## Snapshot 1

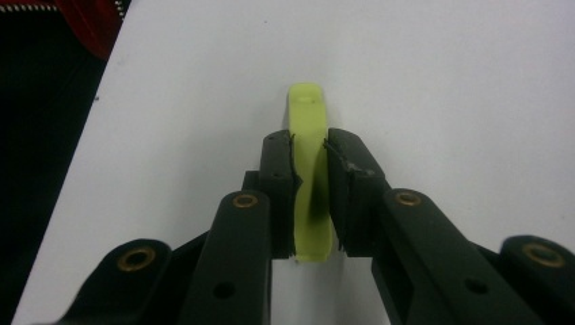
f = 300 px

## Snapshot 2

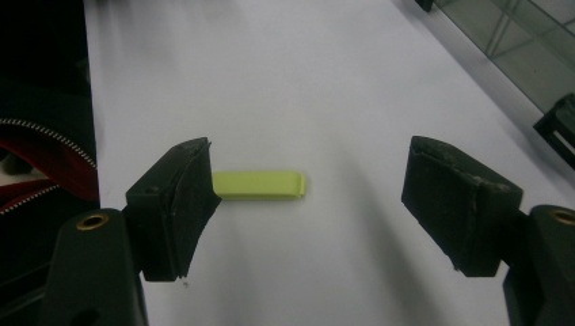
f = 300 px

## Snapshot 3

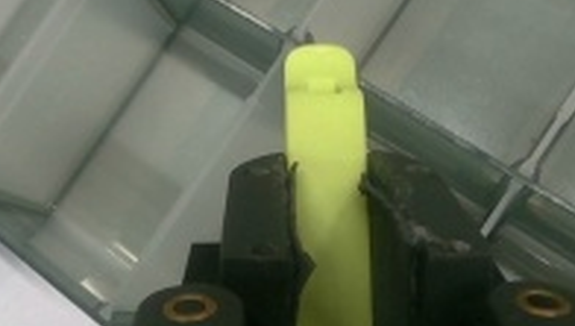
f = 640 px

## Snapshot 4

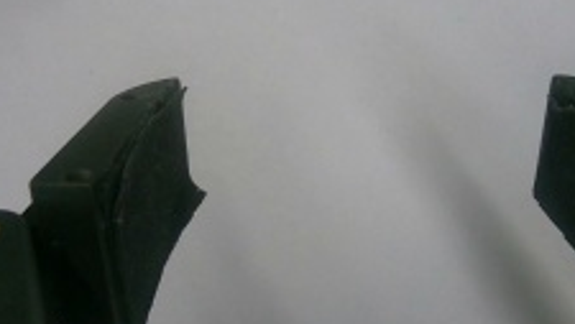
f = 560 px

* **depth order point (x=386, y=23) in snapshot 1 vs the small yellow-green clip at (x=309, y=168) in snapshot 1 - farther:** point (x=386, y=23) in snapshot 1
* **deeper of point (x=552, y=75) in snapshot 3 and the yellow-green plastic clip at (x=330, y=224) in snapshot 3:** point (x=552, y=75) in snapshot 3
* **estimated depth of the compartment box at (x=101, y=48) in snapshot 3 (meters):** 0.155
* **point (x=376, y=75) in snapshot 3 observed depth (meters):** 0.163
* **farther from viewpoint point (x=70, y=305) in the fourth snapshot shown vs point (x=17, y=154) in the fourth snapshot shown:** point (x=17, y=154) in the fourth snapshot shown
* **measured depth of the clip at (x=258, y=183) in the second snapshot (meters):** 0.154
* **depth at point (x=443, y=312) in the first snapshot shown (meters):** 0.047
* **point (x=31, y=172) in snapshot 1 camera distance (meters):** 0.121
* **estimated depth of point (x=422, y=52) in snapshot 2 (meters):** 0.174
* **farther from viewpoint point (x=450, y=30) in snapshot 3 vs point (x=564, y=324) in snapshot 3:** point (x=450, y=30) in snapshot 3
